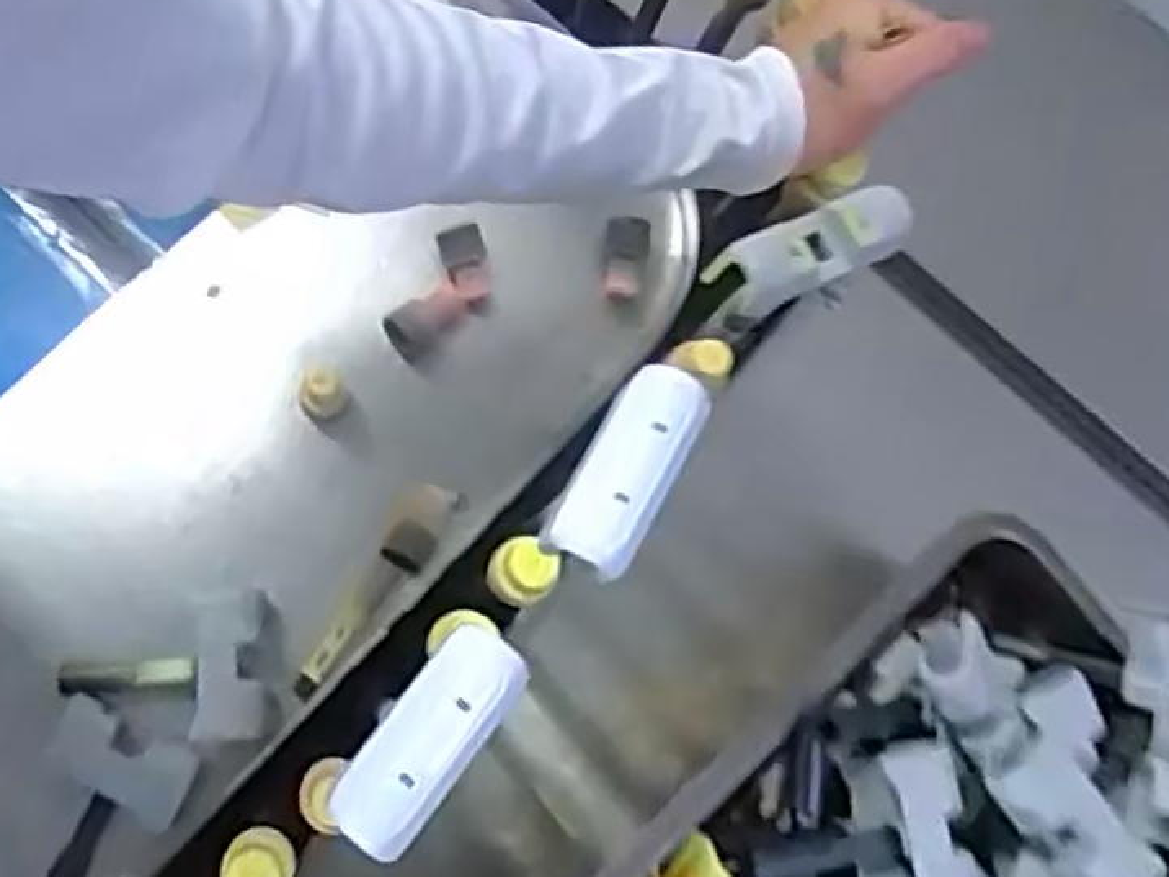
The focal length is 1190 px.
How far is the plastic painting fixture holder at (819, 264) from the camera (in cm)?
46.3
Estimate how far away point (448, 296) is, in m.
0.674
